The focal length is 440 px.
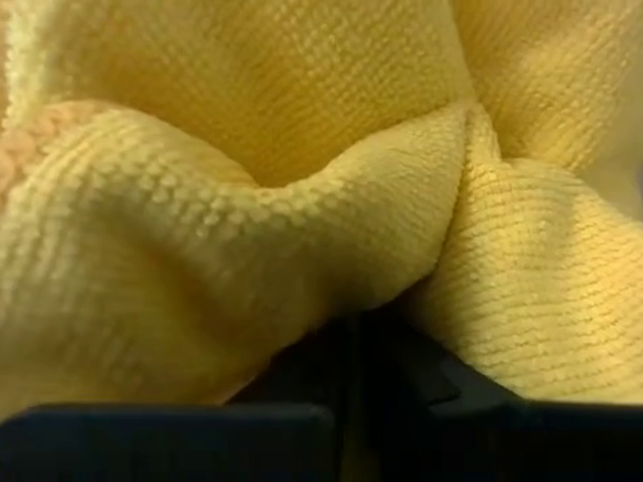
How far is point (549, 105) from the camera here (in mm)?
98

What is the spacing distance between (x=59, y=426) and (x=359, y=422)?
0.064 m

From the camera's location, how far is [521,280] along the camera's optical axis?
0.252 feet

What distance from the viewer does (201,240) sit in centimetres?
6.2

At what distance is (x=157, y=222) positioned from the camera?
0.198 feet

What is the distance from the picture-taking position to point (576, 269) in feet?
0.256

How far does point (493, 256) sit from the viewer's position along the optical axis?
79 mm

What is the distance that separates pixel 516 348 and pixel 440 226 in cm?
2.5

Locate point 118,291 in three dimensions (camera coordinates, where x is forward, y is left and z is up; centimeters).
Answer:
(6.0, 2.8, -0.7)

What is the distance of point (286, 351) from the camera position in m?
0.074

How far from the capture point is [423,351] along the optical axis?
74mm

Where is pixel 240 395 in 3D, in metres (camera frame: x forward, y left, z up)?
(0.061, 0.011, -0.022)

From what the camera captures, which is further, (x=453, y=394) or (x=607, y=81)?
(x=607, y=81)

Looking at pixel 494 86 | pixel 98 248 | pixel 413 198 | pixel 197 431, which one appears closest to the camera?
pixel 197 431

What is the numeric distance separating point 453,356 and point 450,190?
3.2cm

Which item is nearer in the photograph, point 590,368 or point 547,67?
point 590,368

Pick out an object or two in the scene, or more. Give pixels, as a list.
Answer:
- yellow cloth (288,174)
